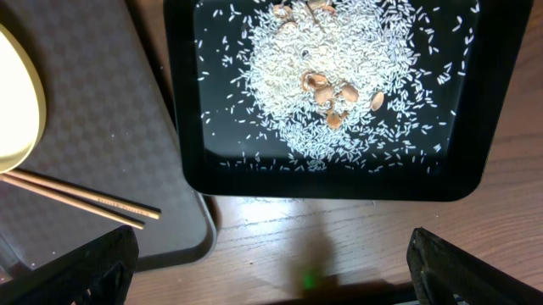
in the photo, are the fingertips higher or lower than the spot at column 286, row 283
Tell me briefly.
The fingertips are higher in the photo.
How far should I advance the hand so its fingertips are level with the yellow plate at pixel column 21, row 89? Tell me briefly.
20.8cm ahead.
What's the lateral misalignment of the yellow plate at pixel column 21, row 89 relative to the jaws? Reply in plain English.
For the yellow plate at pixel column 21, row 89: 25.6cm to the left.
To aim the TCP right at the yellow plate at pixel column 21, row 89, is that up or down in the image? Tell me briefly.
Direction: up.
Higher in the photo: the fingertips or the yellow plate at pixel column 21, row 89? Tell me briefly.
The yellow plate at pixel column 21, row 89 is higher in the photo.
